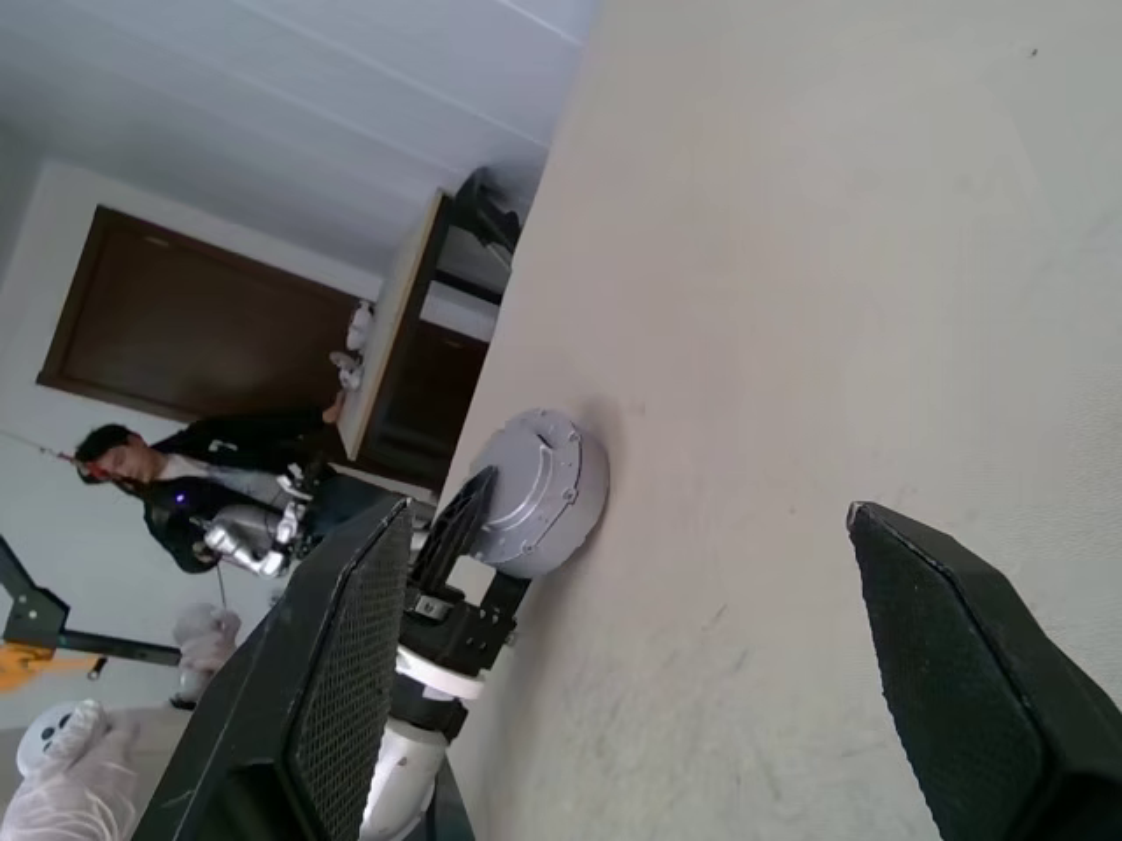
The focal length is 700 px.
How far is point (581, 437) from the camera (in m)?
0.352
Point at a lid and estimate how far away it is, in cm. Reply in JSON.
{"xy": [530, 475], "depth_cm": 35.0}
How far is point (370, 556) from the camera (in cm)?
8.6
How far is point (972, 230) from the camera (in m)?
0.193
